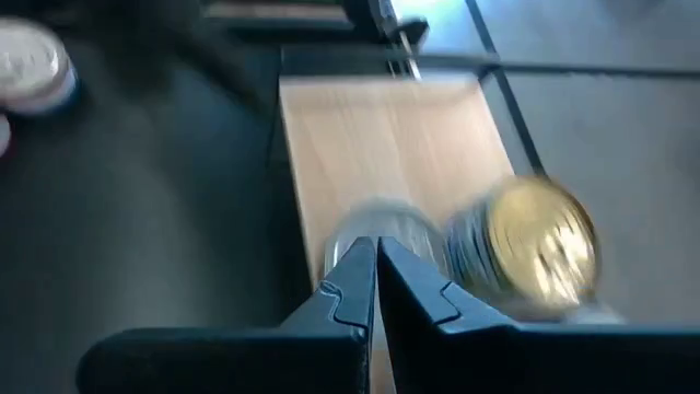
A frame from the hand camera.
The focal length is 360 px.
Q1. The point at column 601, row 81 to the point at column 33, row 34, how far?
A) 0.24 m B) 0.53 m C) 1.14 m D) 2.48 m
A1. D

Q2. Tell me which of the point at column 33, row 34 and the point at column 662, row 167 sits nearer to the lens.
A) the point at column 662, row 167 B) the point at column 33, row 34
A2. B

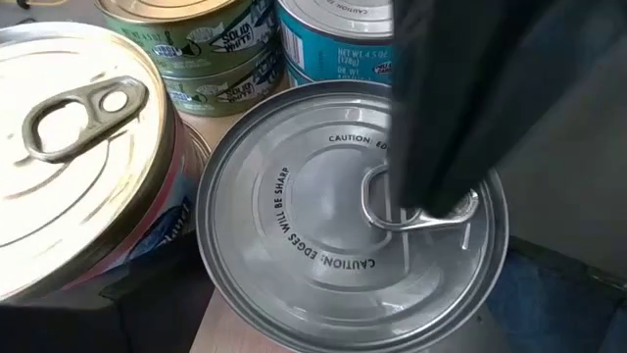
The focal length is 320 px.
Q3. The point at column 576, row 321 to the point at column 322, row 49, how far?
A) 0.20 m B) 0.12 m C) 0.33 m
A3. B

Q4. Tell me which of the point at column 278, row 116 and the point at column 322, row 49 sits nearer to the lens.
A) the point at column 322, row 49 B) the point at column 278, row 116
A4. B

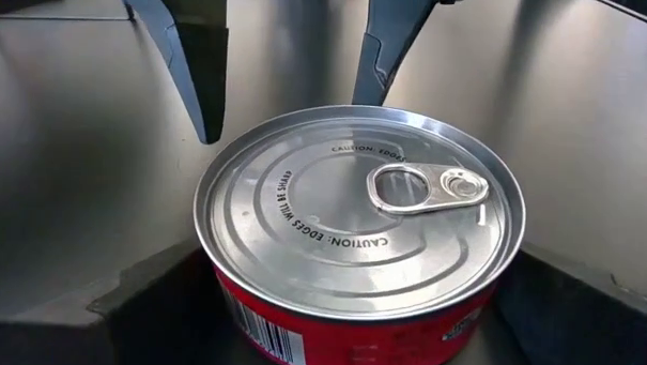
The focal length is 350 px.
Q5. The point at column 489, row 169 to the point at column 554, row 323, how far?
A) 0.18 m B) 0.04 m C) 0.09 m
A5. B

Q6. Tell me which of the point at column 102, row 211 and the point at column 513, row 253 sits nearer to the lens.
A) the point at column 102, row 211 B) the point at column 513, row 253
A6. B

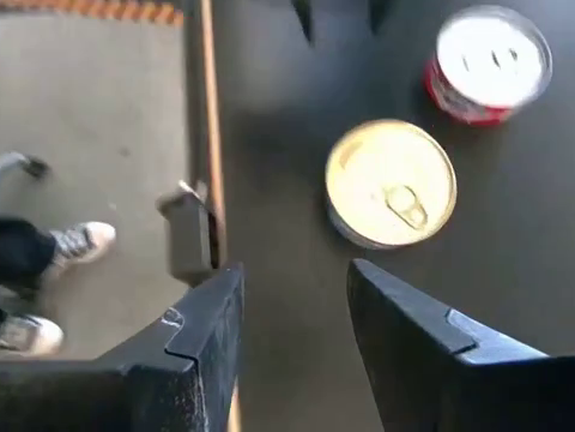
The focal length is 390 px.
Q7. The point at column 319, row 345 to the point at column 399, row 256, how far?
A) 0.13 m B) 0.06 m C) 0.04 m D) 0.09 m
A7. D

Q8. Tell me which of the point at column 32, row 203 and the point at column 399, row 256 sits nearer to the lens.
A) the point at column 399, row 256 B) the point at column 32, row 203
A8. A

